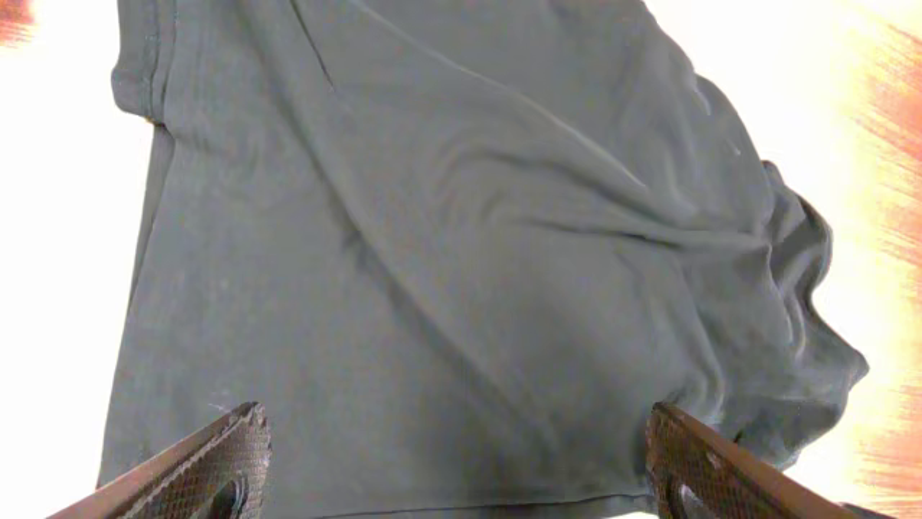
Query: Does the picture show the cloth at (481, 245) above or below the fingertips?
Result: above
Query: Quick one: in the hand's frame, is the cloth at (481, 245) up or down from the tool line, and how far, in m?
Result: down: 0.065 metres
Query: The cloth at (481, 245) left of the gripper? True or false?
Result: false
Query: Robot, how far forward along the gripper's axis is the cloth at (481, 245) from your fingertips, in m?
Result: around 0.232 metres
